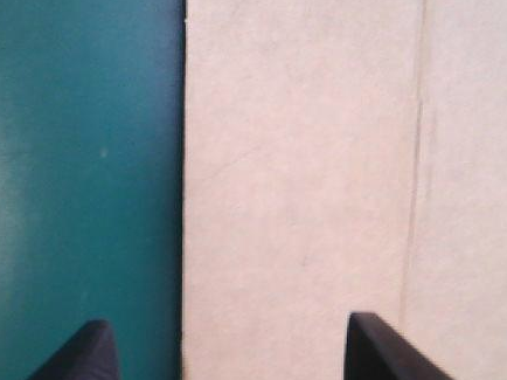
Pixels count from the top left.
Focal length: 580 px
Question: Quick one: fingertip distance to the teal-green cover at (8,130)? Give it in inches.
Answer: 6.1

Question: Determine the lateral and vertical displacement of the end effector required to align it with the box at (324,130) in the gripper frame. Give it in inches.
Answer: right by 1.6 and up by 0.6

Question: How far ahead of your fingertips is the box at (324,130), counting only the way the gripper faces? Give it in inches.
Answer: 5.4

